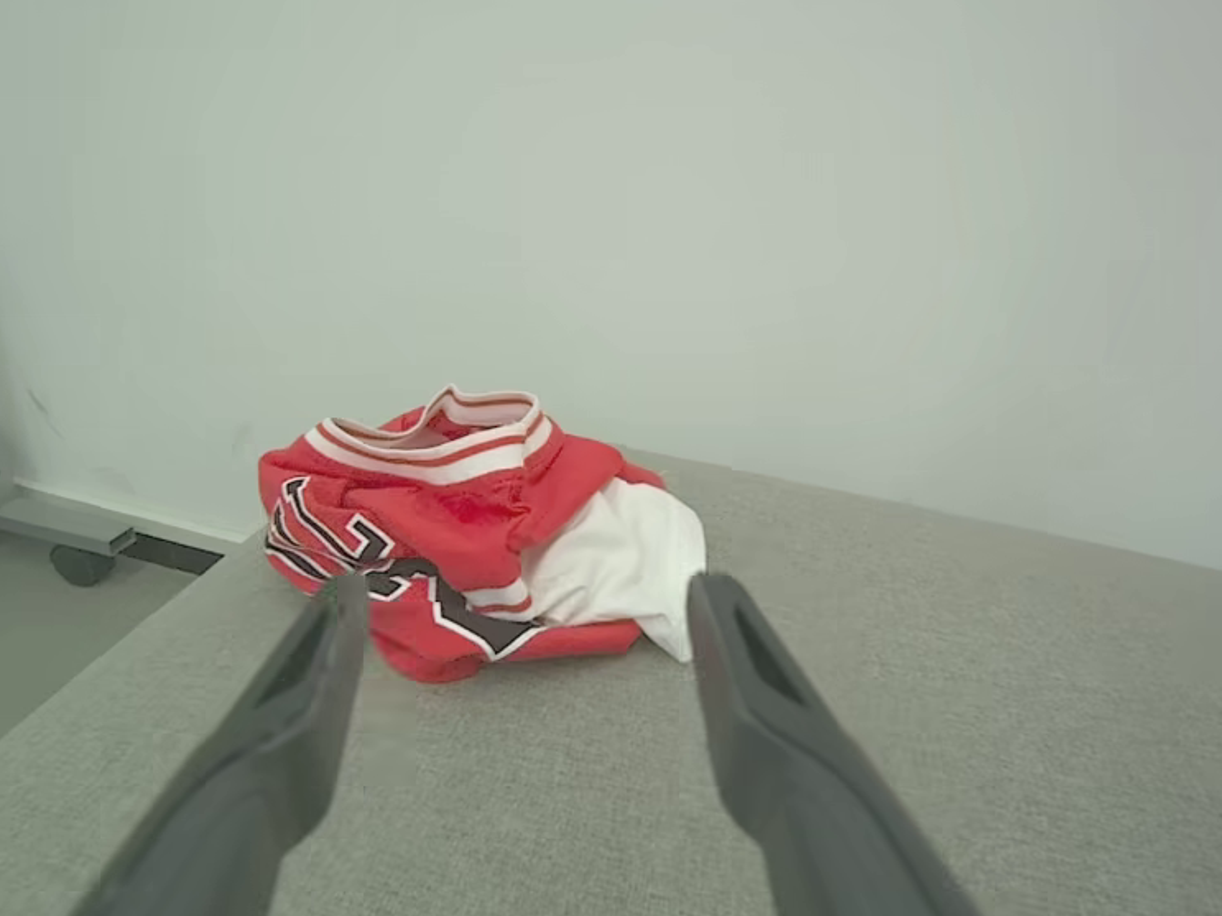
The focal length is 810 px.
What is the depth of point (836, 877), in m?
0.064
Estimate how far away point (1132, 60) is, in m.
0.496
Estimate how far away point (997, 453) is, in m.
0.620
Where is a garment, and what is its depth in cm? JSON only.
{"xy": [525, 541], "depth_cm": 29.1}
